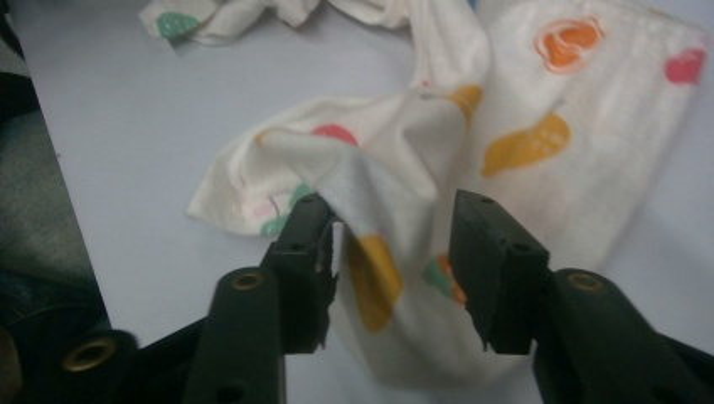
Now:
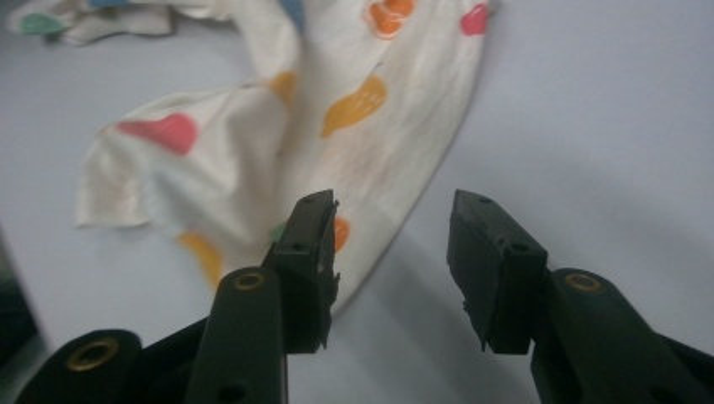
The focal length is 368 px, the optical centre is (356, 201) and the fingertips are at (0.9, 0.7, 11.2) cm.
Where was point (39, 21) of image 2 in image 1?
[174, 20]
